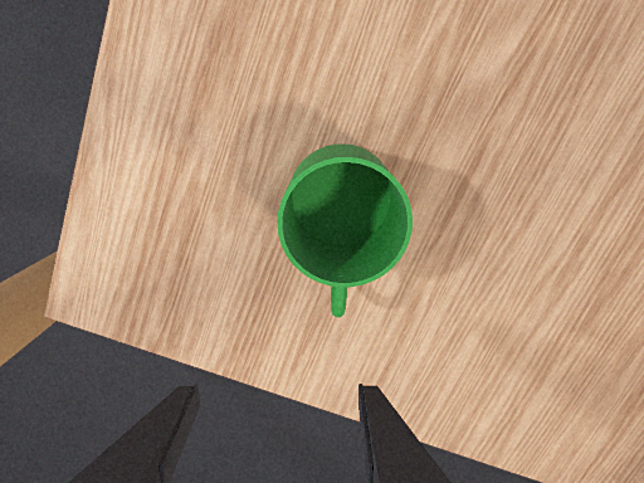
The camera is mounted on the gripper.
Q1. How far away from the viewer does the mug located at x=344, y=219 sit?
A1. 340 mm

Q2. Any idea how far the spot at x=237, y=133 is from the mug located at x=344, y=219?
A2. 104 mm

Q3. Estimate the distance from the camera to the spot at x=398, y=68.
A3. 310 mm

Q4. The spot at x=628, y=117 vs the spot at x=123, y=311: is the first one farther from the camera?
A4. No

